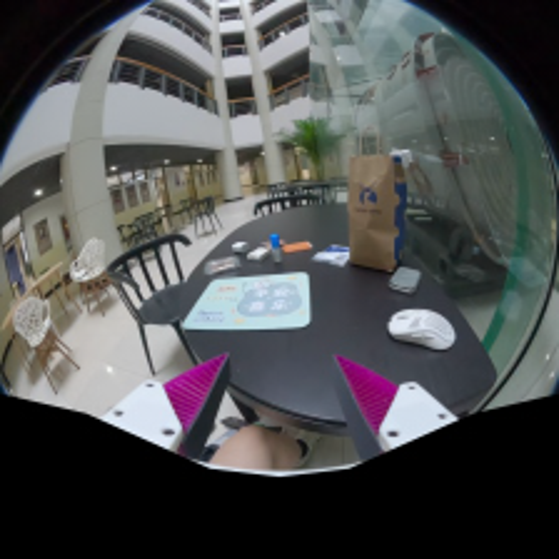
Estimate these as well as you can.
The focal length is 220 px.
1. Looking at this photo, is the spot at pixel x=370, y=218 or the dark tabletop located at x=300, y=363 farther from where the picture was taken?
the spot at pixel x=370, y=218
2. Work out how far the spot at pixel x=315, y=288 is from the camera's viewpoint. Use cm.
approx. 49 centimeters
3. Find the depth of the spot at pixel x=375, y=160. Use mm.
approx. 409 millimeters
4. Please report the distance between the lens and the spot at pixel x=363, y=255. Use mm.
approx. 533 millimeters
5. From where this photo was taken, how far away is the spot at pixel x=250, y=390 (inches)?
approx. 11 inches
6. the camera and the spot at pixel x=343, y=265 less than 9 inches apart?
no
